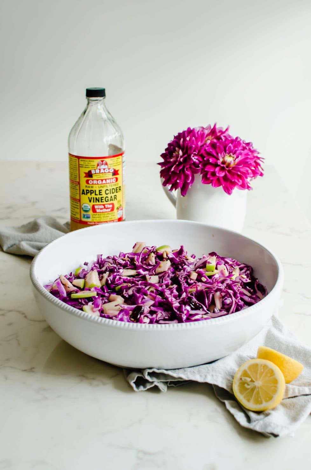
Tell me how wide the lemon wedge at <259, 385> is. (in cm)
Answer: Approx. 6.1 cm
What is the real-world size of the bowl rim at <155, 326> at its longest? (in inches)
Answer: Approx. 11.7 in
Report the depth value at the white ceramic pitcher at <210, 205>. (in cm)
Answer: Approx. 129.4 cm
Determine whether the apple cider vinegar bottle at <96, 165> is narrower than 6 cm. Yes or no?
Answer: No
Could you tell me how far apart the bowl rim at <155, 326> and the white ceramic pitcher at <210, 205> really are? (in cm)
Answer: Approx. 47.1 cm
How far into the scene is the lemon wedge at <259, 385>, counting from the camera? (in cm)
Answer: Approx. 88.2 cm
